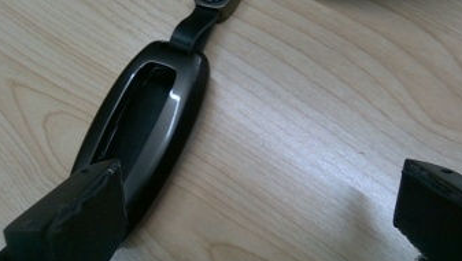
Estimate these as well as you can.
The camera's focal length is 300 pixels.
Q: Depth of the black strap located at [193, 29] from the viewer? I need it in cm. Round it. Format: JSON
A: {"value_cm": 13}
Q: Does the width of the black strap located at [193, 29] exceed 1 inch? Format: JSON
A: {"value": false}
